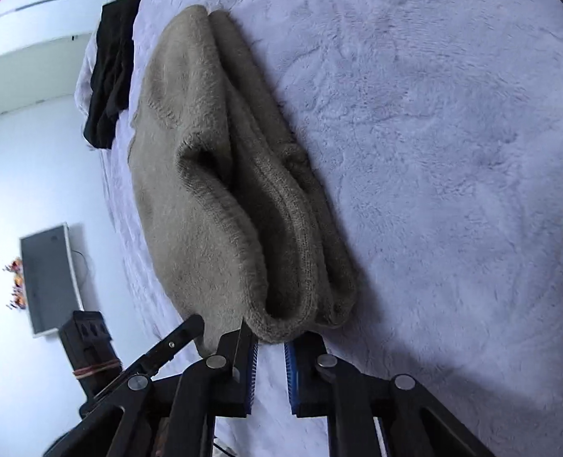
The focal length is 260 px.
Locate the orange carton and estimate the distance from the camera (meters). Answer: Orange carton not visible.
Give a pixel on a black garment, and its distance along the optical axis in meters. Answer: 113,64, 0.41 m
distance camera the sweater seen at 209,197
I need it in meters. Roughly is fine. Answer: 0.11 m.
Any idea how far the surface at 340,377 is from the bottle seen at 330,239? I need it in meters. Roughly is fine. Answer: No bottle in view.
